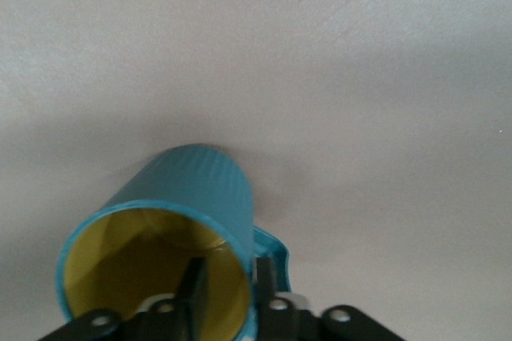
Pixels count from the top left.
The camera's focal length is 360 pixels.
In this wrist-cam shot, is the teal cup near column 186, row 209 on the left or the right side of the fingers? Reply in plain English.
In the photo, the teal cup near column 186, row 209 is found to the left of the gripper.
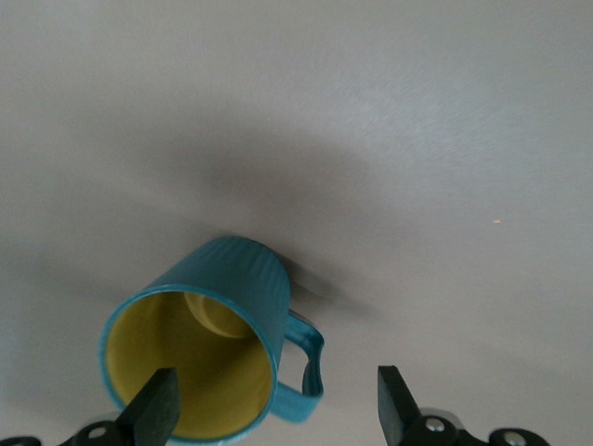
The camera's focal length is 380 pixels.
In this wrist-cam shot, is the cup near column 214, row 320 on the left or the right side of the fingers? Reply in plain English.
In the photo, the cup near column 214, row 320 is found to the left of the gripper.
